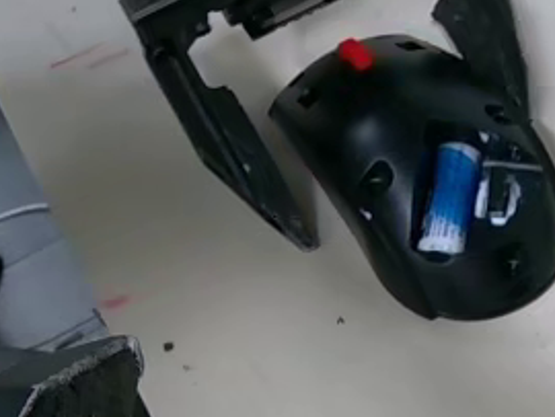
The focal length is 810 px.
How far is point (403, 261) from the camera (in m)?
0.22
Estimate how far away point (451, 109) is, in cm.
22.2
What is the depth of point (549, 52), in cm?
26.5
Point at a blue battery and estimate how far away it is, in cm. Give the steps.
Position in the image: (447, 218)
Edges: (440, 253), (462, 144)
Size in the image = √((462 - 440)² + (253 - 144)²) = 111 px
True size ≈ 3.1 cm
Distance from the camera = focal length · true size / size in the image = 810 · 3.1 / 111 = 22.6 cm
